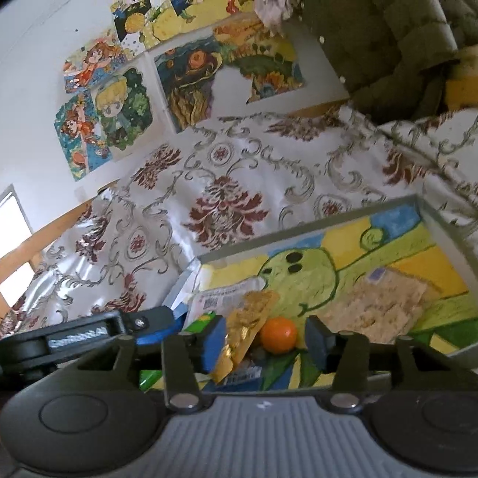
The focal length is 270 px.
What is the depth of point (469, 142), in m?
0.320
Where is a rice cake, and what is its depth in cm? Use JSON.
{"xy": [380, 305], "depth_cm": 21.3}
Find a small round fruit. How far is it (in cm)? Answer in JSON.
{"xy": [278, 335], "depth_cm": 23.3}
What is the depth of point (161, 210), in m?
0.537
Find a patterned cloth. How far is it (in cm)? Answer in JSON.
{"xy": [225, 191], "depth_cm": 54.0}
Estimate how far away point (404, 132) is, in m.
0.472
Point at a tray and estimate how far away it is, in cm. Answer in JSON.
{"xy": [460, 254], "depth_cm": 21.5}
